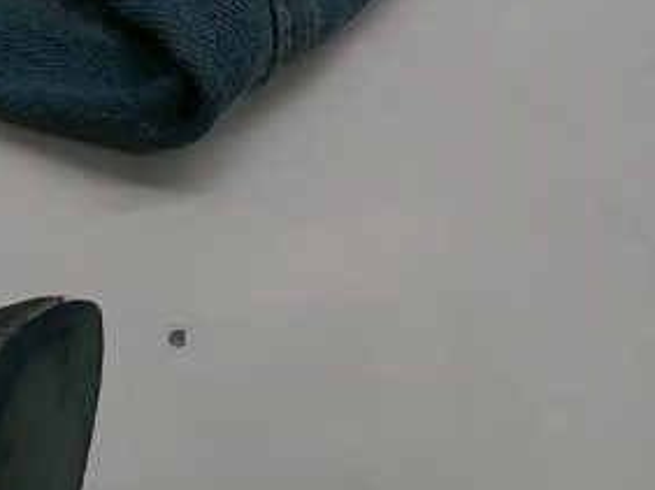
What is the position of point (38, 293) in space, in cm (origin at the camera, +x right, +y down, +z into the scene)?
(-4.5, 0.8, 14.0)

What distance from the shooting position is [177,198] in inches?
6.13

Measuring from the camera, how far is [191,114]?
160 millimetres

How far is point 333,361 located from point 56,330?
0.210 feet

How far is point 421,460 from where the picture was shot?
13.3 cm

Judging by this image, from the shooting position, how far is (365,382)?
0.14 metres

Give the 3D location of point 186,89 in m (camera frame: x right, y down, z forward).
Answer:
(-0.025, -0.027, 0.162)

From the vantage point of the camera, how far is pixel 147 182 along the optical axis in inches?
6.18

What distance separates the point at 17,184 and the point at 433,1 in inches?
3.76

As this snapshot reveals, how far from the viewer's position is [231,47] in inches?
6.32

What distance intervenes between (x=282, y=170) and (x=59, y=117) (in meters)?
0.04

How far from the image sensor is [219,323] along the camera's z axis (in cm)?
14.2

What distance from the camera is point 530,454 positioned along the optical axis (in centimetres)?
13.5

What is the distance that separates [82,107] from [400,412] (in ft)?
0.24

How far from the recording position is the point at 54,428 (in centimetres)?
8.1

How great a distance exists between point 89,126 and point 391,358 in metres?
0.07

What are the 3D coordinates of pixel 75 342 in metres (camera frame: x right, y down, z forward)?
(-0.025, 0.010, 0.090)
